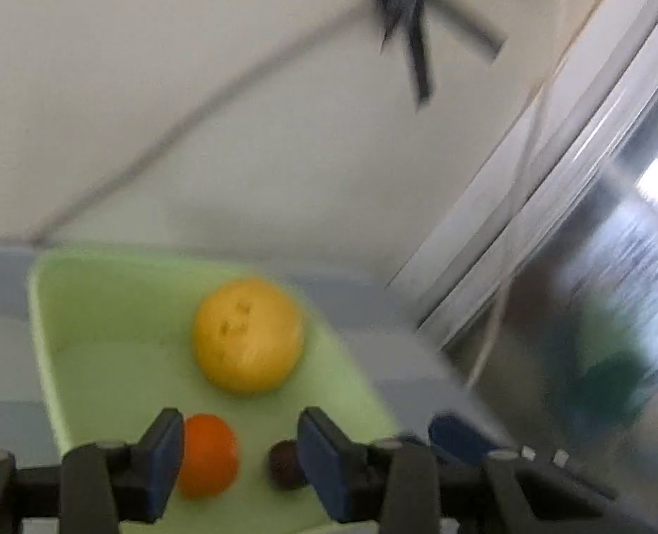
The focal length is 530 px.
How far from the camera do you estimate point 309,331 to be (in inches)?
12.48

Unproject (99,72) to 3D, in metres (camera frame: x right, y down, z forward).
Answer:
(-0.126, -0.113, 0.265)

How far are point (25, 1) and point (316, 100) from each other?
215 mm

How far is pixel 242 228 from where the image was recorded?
1.395 feet

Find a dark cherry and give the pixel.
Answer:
(287, 465)

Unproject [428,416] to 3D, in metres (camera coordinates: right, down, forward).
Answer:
(0.081, 0.116, 0.401)

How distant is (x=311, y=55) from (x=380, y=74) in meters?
0.07

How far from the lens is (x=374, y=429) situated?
0.27m

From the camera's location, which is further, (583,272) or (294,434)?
(583,272)

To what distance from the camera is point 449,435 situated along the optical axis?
0.748 feet

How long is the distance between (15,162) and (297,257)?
274mm

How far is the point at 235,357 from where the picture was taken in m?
0.27

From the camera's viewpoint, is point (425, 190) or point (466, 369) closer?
point (425, 190)

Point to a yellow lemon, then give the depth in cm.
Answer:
[248, 336], 26.9 cm

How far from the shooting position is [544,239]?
564mm

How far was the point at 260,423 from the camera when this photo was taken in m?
0.29

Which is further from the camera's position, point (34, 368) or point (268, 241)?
point (268, 241)

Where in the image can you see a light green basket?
[68, 378]

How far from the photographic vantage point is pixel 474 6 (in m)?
0.38

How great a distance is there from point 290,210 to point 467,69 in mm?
203
